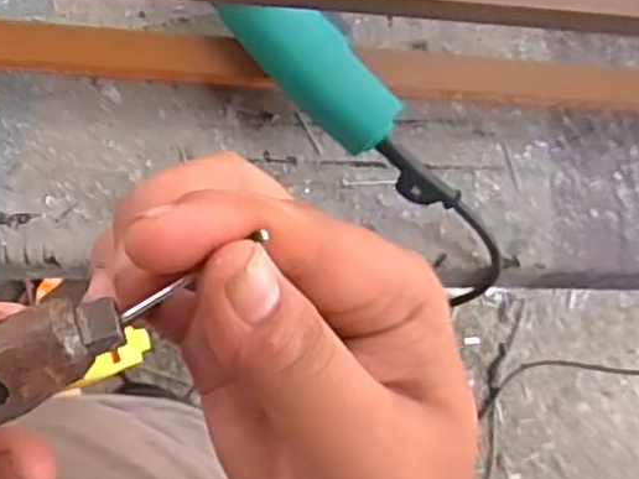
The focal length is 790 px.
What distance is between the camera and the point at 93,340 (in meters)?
0.157

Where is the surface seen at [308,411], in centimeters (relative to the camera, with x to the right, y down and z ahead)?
(-0.4, 3.6, 16.8)

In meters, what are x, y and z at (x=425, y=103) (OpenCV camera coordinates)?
(0.067, -0.095, 0.578)

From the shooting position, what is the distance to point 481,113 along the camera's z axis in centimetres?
58.9

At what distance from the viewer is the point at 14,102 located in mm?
486

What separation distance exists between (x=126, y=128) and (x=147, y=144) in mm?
18

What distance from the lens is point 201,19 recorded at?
0.528 metres

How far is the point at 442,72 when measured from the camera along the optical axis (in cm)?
58.3

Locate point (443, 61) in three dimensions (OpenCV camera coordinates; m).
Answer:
(0.081, -0.126, 0.585)

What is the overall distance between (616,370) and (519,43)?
43.56 inches

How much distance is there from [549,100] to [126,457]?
16.58 inches

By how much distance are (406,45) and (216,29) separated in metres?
0.139

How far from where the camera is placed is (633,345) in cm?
160.7

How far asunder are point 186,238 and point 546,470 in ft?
4.875

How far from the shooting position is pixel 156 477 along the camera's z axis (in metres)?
0.299

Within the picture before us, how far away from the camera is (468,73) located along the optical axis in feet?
1.928

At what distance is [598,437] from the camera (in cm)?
154.9
